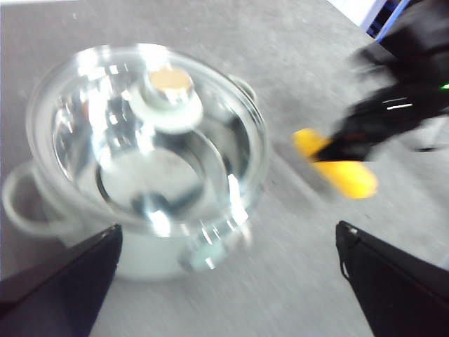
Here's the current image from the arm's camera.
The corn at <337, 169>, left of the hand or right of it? right
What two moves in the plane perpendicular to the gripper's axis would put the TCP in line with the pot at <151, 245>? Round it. left: 0.07 metres and down: 0.09 metres
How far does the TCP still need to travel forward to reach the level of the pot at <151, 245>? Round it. 0.13 metres
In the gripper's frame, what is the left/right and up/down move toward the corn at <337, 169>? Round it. right: 0.15 metres and down: 0.08 metres
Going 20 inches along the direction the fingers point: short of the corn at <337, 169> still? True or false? false
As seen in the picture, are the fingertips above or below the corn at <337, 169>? below
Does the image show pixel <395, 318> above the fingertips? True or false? false
